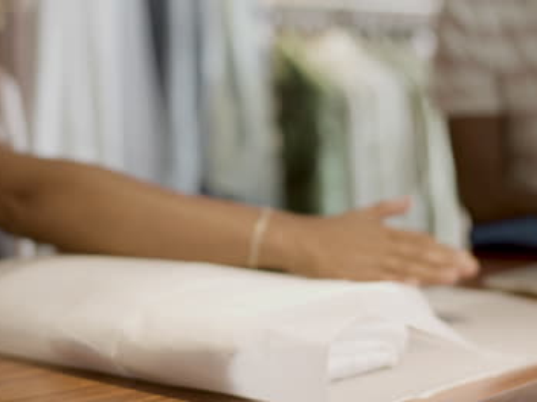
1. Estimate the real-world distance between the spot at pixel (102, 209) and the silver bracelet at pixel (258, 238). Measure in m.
0.150 m
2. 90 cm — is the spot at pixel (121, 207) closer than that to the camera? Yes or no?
no
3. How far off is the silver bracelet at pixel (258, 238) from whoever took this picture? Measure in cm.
128.4 cm
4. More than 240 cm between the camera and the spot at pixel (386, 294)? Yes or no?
no
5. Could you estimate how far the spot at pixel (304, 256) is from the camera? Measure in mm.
1278 mm
